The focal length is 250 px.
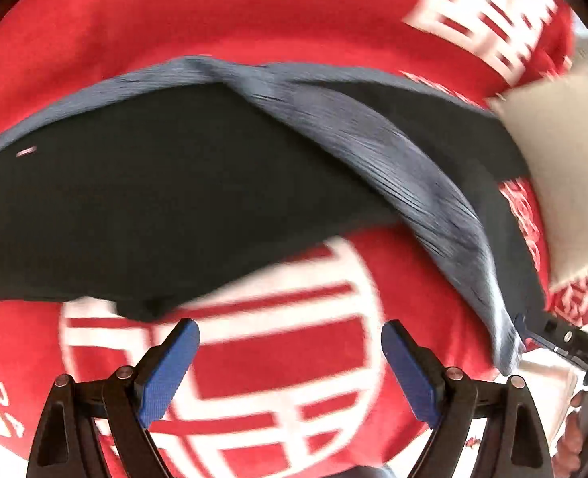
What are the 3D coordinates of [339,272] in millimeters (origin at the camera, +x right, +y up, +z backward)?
(33, -24, -180)

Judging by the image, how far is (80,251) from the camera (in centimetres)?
12.7

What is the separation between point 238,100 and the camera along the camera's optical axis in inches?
6.78

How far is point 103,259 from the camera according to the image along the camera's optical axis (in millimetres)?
129

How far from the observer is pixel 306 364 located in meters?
0.160

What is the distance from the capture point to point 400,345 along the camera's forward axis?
85 millimetres

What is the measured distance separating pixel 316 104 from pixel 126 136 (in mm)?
149

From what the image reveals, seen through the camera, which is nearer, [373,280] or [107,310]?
[107,310]

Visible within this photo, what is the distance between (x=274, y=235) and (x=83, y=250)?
0.138 m

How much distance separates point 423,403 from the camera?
6.1cm

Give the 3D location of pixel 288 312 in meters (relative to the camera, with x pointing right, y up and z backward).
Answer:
(-0.004, -0.051, -0.165)

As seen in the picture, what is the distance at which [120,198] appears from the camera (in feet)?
0.458

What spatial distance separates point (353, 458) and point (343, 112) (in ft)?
0.931

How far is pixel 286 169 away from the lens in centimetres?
16.3

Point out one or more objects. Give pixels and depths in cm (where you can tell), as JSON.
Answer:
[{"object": "red blanket", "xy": [287, 23]}, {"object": "black pants", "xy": [166, 204], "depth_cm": 14.6}]

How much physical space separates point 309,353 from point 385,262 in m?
0.093
